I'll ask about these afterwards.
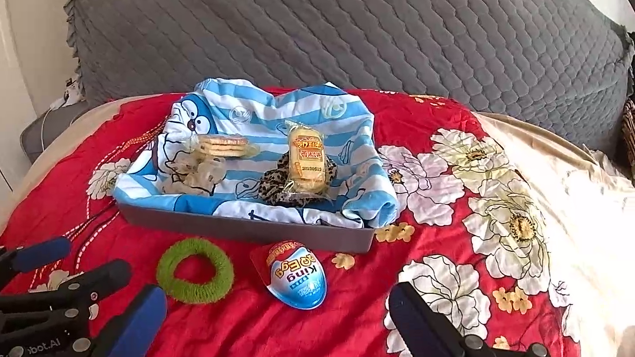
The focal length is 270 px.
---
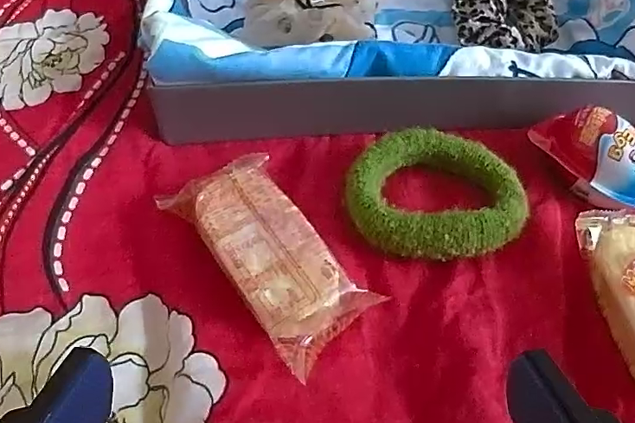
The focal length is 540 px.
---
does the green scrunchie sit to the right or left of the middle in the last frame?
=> right
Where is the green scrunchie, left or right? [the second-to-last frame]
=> left
